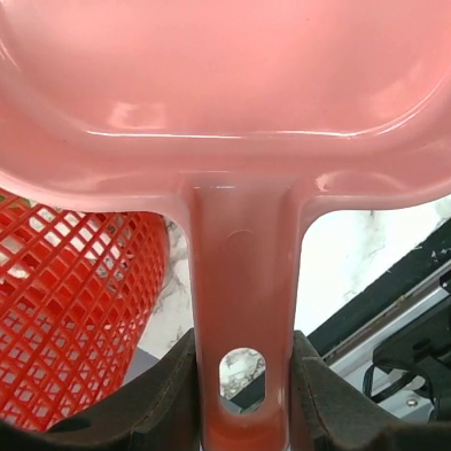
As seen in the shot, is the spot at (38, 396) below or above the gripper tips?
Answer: Below.
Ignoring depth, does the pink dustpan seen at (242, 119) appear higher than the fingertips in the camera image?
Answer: Yes.
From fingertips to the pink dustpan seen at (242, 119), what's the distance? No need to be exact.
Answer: 7 cm.
